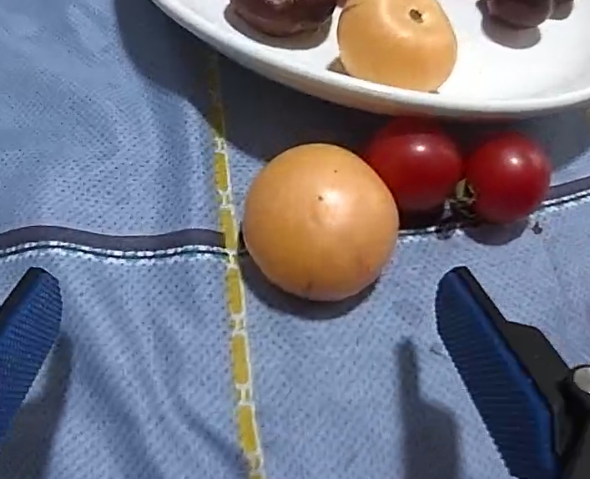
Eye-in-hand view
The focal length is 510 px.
Operator: Can the camera see the round pale orange fruit right now?
Robot: Yes
Operator: camera to the can at pixel (389, 240) distance pls
It may not be in the frame, in which case answer "not visible".
Robot: not visible
Operator: I need to know if the spot at (16, 197) is closer than 3.4 inches to the camera.
Robot: No
